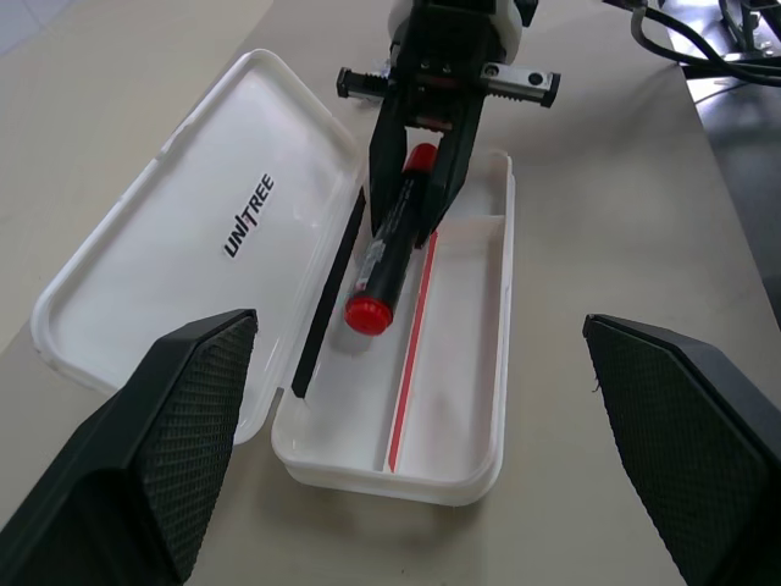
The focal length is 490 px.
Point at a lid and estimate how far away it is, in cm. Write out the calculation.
Location: (232, 222)
Opposite edges: (132, 184), (306, 327)
Size in the image = √((306 - 132)² + (327 - 184)²) = 225 px
True size ≈ 9.4 cm
Depth = focal length · true size / size in the image = 490 · 9.4 / 225 = 20.5 cm
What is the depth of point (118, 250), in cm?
17.3
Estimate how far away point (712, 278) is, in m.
0.210
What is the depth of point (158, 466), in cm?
6.1
